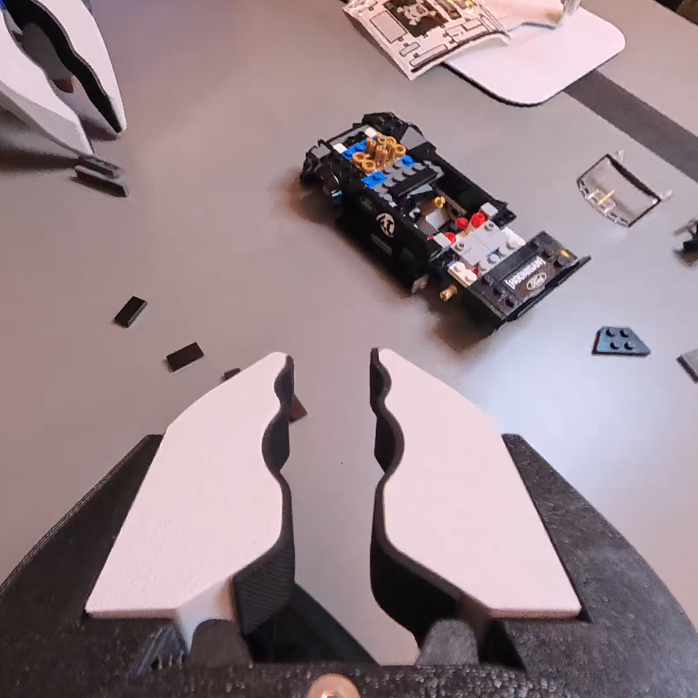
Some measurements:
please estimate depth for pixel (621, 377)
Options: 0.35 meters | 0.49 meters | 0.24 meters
0.24 meters
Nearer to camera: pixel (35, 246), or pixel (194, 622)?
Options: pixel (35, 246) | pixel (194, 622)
pixel (194, 622)
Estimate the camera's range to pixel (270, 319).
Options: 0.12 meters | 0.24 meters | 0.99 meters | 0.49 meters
0.24 meters
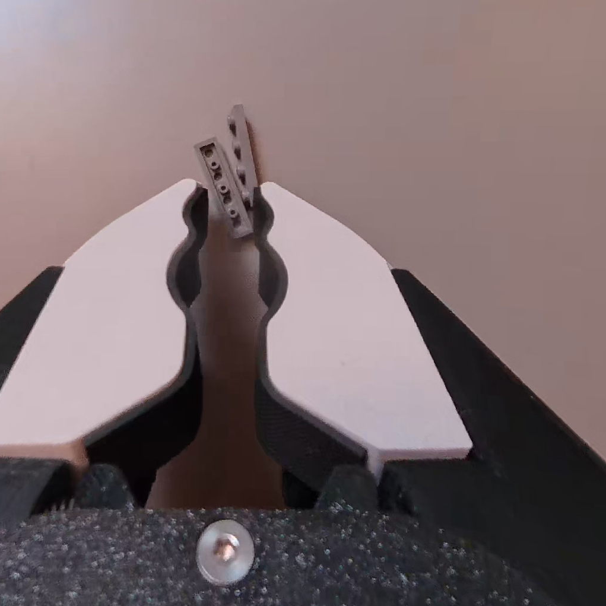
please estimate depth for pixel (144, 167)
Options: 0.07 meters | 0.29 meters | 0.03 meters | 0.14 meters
0.14 meters
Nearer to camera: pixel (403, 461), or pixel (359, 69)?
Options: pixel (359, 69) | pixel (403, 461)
pixel (403, 461)
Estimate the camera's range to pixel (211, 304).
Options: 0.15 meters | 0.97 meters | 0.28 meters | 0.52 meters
0.15 meters
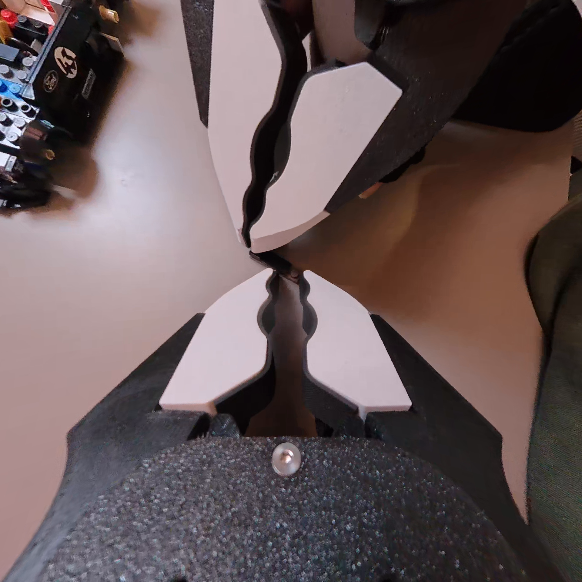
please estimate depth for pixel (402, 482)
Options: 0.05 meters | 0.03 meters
0.05 meters
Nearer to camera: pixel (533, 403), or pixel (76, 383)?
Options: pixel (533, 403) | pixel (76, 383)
pixel (76, 383)
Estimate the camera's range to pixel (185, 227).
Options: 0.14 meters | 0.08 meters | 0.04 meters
0.14 meters
